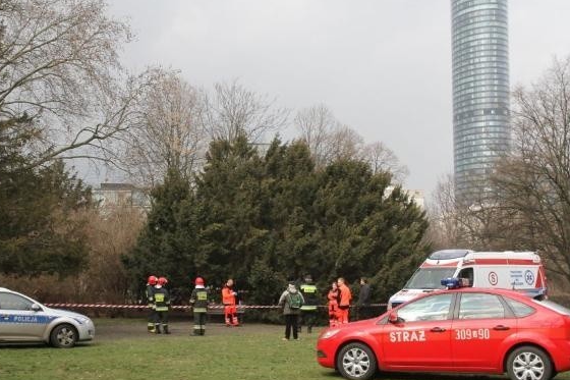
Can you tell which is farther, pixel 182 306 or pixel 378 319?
pixel 182 306

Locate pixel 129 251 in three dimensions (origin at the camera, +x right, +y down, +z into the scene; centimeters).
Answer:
(-729, 287, 3456)

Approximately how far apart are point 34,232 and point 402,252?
15917mm

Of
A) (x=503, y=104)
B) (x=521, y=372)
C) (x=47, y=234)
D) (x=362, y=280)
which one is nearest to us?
(x=521, y=372)

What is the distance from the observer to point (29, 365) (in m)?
14.3

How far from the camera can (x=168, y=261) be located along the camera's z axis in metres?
31.8

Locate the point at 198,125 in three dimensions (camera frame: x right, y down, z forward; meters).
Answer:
(-5.45, -4.06, 46.90)

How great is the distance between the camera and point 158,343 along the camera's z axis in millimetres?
19667

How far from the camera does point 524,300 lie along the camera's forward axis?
1174 cm

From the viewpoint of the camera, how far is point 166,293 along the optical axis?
951 inches

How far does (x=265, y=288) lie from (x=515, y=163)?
2121 cm

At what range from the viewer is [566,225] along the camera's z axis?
4617 cm

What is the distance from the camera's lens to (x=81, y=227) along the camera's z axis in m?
28.3

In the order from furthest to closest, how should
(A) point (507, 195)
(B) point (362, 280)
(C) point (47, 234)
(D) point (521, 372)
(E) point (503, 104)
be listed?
(E) point (503, 104) > (A) point (507, 195) > (B) point (362, 280) > (C) point (47, 234) > (D) point (521, 372)

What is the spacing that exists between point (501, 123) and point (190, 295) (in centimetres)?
4660

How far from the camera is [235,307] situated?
29765mm

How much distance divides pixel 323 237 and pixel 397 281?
366cm

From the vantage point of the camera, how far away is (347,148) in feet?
182

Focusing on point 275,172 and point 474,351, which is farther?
point 275,172

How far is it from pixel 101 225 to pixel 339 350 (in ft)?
98.3

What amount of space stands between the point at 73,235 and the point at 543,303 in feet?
64.7

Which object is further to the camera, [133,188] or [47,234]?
[133,188]

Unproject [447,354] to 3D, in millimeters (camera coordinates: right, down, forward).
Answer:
(2518, 2549, 11672)
